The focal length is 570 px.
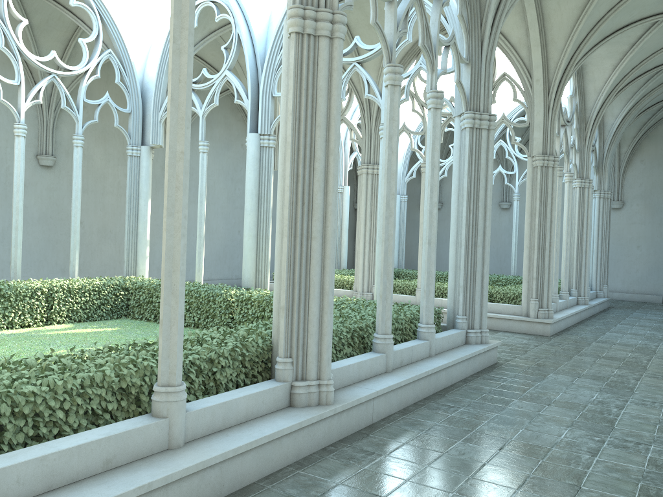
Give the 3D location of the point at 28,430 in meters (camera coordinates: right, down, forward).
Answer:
(-1.95, 1.17, 3.69)

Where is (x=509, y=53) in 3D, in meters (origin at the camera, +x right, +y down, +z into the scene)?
(4.06, -4.45, 13.10)

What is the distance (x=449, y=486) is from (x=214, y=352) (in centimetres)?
225

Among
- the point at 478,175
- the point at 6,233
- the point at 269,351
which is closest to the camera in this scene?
the point at 269,351

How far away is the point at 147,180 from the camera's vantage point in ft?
45.6

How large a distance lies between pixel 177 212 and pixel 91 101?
10233mm

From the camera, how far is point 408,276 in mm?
23370

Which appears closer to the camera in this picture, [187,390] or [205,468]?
[205,468]

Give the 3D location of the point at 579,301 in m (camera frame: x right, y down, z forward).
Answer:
(7.27, 1.55, 16.86)

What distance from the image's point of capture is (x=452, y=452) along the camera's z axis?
5282mm

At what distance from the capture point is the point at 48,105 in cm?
1620

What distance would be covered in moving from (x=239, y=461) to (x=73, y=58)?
1518 cm

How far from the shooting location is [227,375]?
17.0 ft

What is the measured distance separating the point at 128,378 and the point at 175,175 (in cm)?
156

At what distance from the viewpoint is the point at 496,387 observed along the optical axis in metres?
7.86

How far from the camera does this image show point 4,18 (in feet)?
36.9

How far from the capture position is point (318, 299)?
17.8 feet

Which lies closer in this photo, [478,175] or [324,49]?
[324,49]

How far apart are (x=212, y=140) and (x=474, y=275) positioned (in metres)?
15.0

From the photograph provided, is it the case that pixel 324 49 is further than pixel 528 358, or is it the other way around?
pixel 528 358

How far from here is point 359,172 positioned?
15.9 m

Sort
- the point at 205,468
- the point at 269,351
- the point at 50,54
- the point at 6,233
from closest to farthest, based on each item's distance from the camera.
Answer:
the point at 205,468 < the point at 269,351 < the point at 50,54 < the point at 6,233

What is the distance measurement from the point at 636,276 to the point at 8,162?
22856mm
